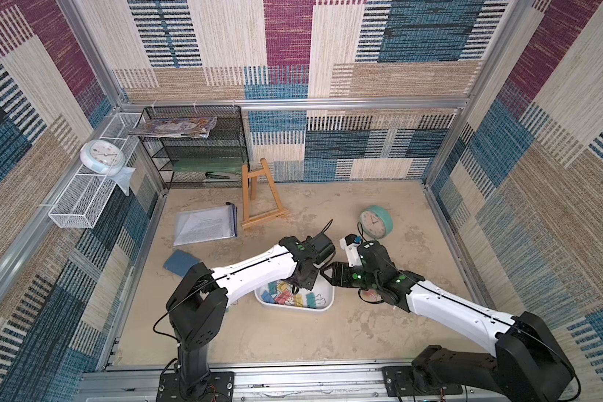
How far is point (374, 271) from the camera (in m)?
0.669
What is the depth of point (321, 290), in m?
0.908
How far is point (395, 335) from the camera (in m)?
0.835
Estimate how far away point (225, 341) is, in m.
0.826
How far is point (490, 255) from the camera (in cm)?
90.7
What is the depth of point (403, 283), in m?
0.623
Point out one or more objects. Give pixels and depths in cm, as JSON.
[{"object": "clear zip document pouch", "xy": [194, 226], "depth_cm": 108.4}, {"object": "black stapler on shelf", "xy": [210, 176], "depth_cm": 112.7}, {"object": "green round alarm clock", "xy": [376, 221], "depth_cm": 99.0}, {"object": "wooden mini easel", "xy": [248, 221], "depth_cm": 104.3}]
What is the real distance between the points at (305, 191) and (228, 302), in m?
0.801
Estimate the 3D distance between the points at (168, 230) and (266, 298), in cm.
48.3
